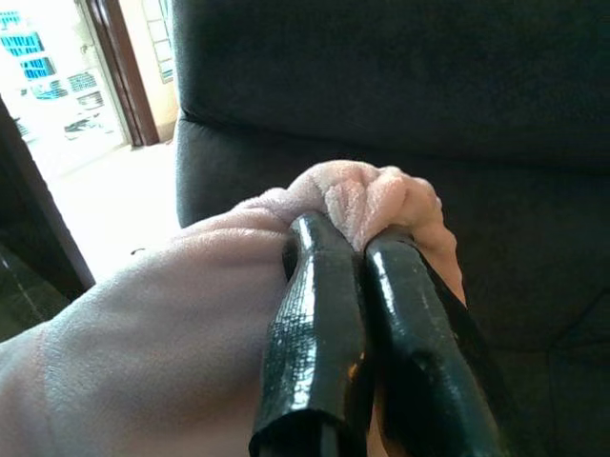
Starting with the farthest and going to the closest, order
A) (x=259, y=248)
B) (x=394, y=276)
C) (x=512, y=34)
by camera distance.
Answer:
(x=512, y=34) > (x=259, y=248) > (x=394, y=276)

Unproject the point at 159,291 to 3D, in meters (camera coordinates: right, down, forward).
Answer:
(-0.036, 0.018, 0.096)

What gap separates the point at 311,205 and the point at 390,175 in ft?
0.076

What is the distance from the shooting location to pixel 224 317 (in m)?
0.092

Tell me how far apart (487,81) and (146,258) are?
33.5 centimetres

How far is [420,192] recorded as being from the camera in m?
0.102

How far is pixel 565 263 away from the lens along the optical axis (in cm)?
36.6

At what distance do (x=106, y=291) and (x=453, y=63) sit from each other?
1.123ft

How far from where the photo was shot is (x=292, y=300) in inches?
2.50

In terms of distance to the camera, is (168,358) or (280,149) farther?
(280,149)

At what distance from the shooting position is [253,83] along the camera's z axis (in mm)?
437

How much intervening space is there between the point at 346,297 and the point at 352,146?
382 millimetres

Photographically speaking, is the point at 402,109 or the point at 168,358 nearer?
the point at 168,358

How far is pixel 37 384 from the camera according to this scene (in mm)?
87

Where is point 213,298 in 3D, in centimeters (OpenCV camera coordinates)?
(-2.2, 1.9, 9.5)

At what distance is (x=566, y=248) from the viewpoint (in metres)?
0.364

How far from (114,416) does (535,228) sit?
393 mm

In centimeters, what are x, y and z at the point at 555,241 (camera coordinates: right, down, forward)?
(24.2, 1.9, 36.6)

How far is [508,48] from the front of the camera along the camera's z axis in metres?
0.319

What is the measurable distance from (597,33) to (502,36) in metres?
0.065

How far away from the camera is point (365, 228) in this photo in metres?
0.089

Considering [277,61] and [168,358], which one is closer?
[168,358]

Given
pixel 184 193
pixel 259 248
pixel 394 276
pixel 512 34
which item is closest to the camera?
pixel 394 276
